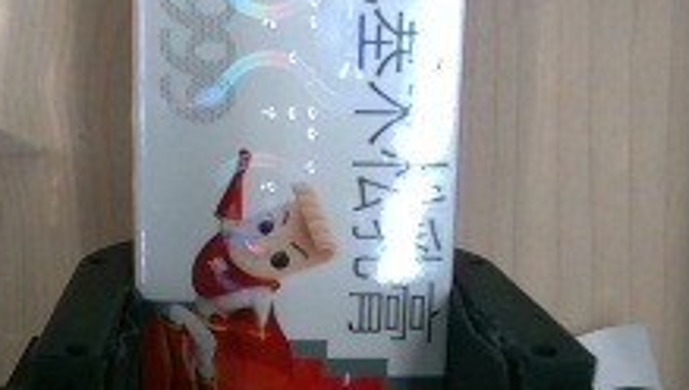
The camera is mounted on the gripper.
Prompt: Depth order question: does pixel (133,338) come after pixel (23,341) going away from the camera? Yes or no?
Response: no

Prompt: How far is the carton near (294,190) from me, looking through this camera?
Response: roughly 3 in

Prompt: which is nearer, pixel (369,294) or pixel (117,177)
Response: pixel (369,294)

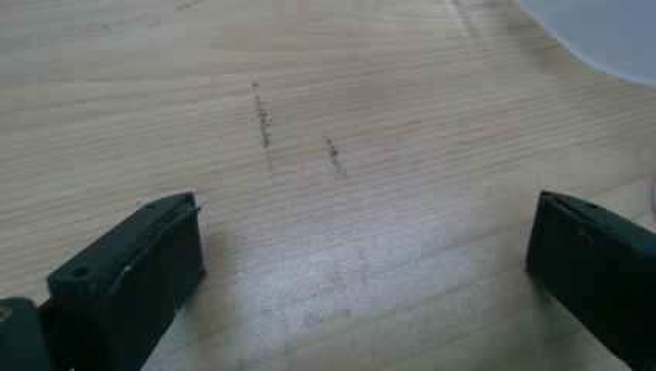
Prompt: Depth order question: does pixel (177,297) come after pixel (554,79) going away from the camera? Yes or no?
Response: no

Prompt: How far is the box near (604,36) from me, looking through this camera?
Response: roughly 5 in

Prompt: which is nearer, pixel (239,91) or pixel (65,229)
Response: pixel (65,229)

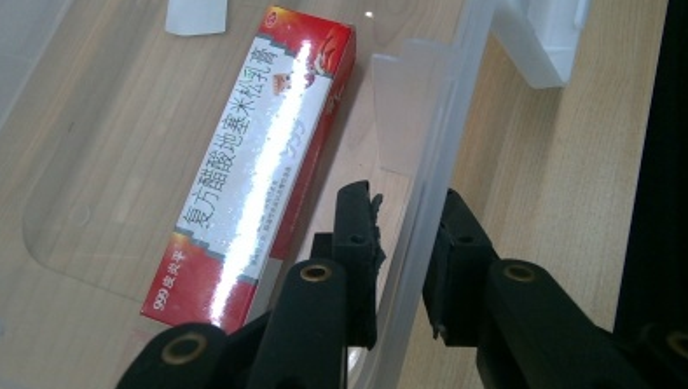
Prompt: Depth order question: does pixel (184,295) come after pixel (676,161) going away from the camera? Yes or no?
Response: no

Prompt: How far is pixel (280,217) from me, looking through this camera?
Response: roughly 6 in

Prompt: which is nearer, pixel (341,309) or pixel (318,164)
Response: pixel (341,309)

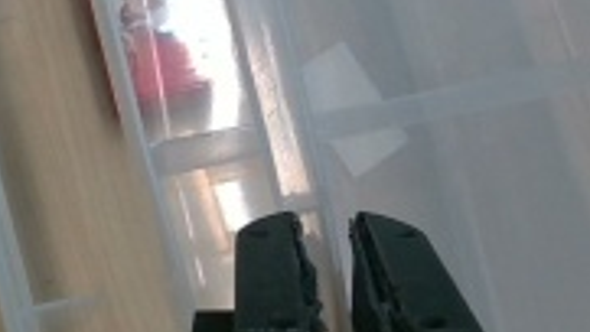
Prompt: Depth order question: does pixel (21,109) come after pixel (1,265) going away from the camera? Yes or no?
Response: yes

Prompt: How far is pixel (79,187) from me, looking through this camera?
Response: roughly 10 in

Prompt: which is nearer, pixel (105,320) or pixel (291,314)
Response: pixel (291,314)

